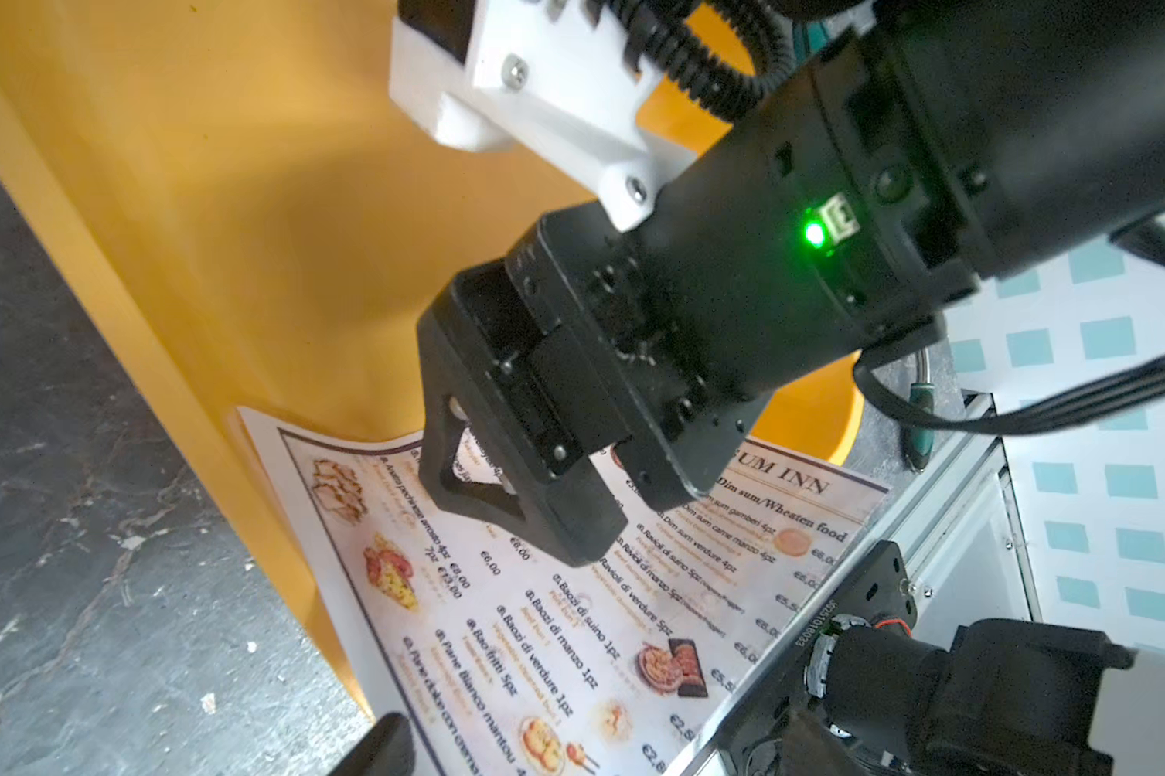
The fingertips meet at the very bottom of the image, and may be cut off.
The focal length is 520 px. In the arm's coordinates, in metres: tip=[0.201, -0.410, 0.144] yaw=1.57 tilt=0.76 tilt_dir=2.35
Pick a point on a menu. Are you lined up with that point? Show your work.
Menu: pixel (556, 676)
Going straight down, the gripper lands at: (471, 648)
Gap right in the picture ≈ 0.021 m
Gap up in the picture ≈ -0.008 m
Picture right, in the arm's axes = (cos(yaw), sin(yaw)) = (cos(1.57), sin(1.57)) = (0.001, 1.000)
Picture up, in the arm's axes = (-sin(yaw), cos(yaw)) = (-1.000, 0.001)
Move = gap right × picture right + gap up × picture up = 0.021 × (0.001, 1.000) + (-0.008) × (-1.000, 0.001) = (0.008, 0.021) m
Target = tip + move = (0.201, -0.410) + (0.008, 0.021) = (0.209, -0.389) m
Length of the move = √(0.008² + 0.021²) = 0.022 m
Lined up (within 0.02 m)? 0.022 ≥ 0.02, so no
